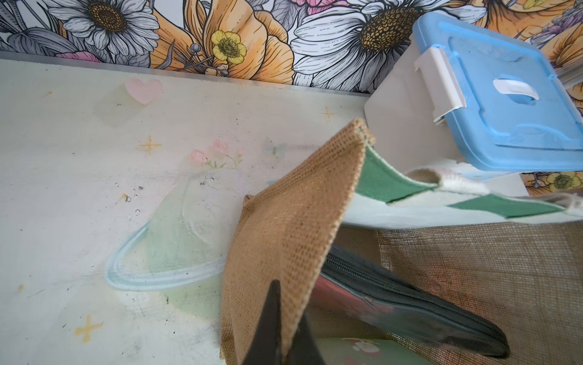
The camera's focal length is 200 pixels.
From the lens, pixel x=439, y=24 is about three hundred fifteen millimetres away.
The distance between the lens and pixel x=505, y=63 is three hundred forty-seven millimetres.
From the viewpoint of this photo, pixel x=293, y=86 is four hundred thirty-six millimetres away.
